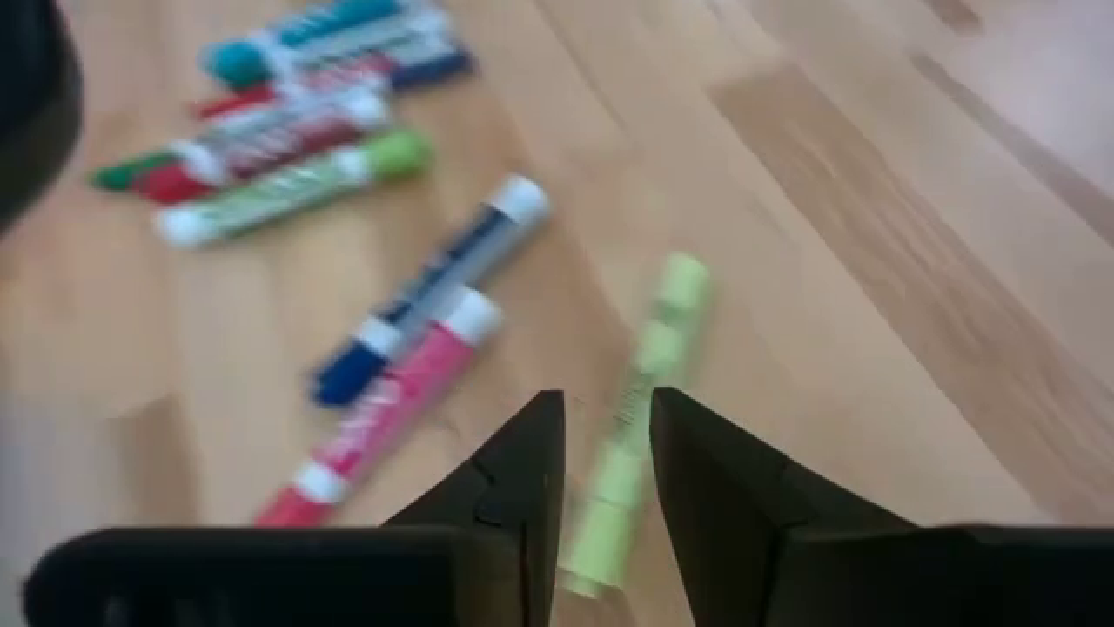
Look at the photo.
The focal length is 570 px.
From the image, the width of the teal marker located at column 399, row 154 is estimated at two centimetres.
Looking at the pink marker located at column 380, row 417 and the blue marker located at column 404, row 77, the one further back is the blue marker.
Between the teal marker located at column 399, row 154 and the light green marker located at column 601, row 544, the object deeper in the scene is the teal marker.
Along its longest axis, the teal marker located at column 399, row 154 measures twelve centimetres.
